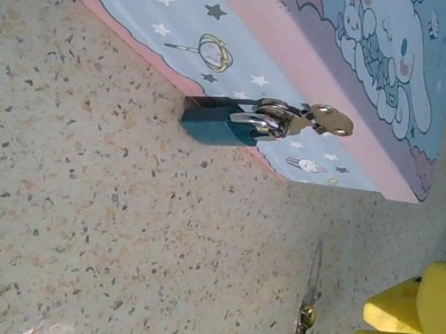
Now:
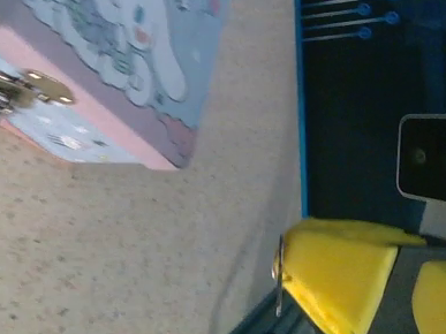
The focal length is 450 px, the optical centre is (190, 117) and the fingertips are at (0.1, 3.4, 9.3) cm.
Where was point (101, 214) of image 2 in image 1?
[307, 233]
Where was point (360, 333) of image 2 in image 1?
out of view
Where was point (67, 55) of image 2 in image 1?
[359, 92]
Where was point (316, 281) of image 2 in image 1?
out of view
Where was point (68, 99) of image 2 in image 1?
[344, 131]
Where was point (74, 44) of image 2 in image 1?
[363, 80]
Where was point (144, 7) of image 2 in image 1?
[408, 39]
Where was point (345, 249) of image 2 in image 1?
out of view
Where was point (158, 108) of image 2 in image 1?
[411, 141]
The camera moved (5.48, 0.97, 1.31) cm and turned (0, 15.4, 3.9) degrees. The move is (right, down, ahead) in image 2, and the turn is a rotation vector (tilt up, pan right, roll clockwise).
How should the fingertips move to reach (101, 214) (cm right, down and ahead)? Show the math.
Match in image 1: (307, 233)
Lens distortion: small
Without the rotation = (307, 233) rotated by (0, -15.4, -3.9) degrees = (191, 225)
Shift in x = 191 - 101 = 90 px
Pixels from centre = 191 - 190 = 1 px
Depth = (focal length * move right - pixels from centre * move ahead) / shift = (450 * 5.48 - 1 * 1.31) / 90 = (2466 - 1.31) / 90 = 2464.69 / 90 = 27.4 cm
Right of the camera = (x - centre x) * depth / focal length = (101 - 190) * 27.4 / 450 = -5.4 cm
Down from the camera = (y - centre y) * depth / focal length = (214 - 117) * 27.4 / 450 = 5.9 cm
From the fingertips = (right, down, depth) - fingertips = (-5.4, 5.9, 27.4) - (0.1, 3.4, 9.3) = (-5.5, 2.5, 18.1) cm
If I closed now, would that point be between the fingertips? no
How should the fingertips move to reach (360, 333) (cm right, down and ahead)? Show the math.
Match in image 1: out of view, so can't triangulate
Estimated depth ≈ 15.6 cm
Right of the camera ≈ 6.0 cm
Down from the camera ≈ 7.6 cm
From the fingertips = (right, down, depth) - fingertips = (6.0, 7.6, 15.6) - (0.1, 3.4, 9.3) = (5.9, 4.2, 6.3) cm
If I closed now, would that point be between the fingertips? no
